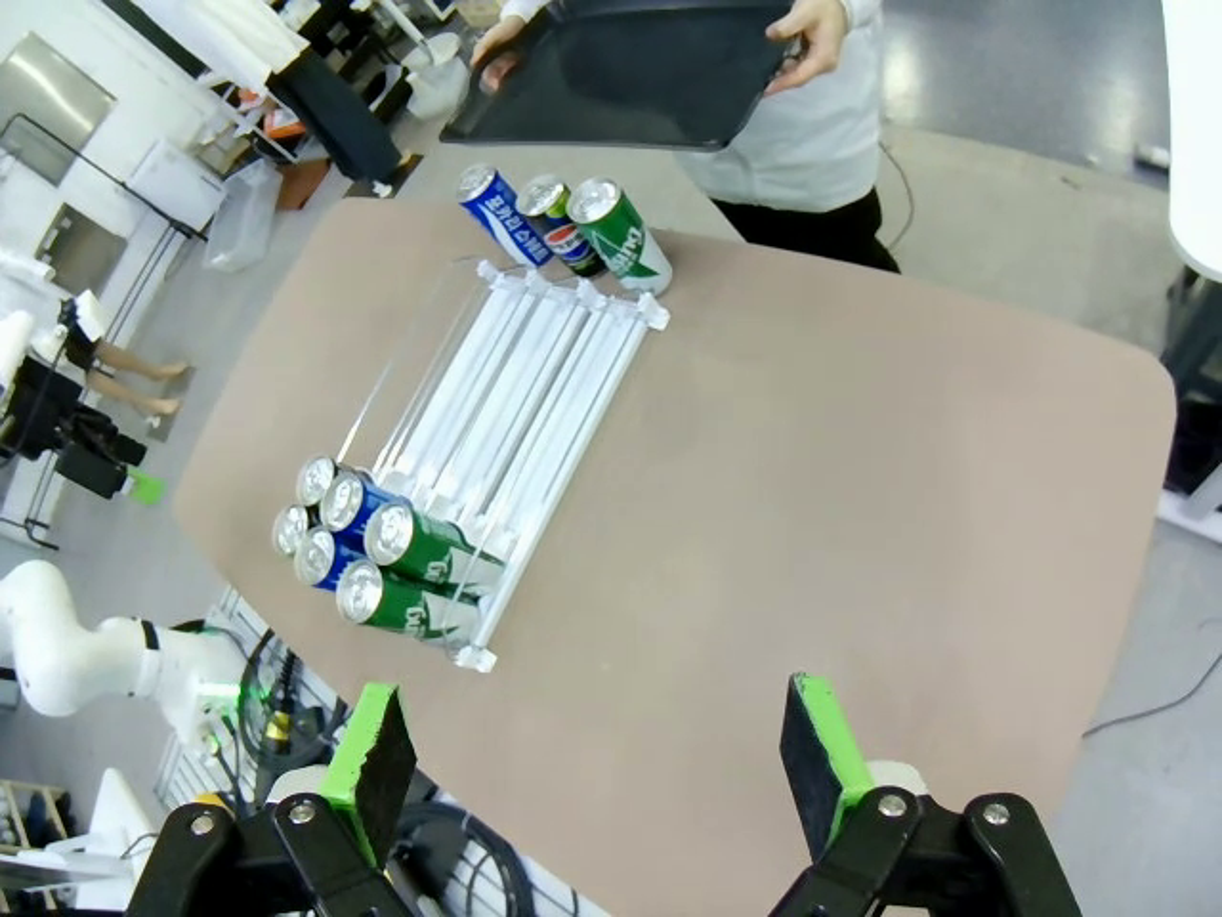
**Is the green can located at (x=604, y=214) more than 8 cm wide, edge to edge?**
No

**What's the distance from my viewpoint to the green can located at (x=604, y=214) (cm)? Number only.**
56.6

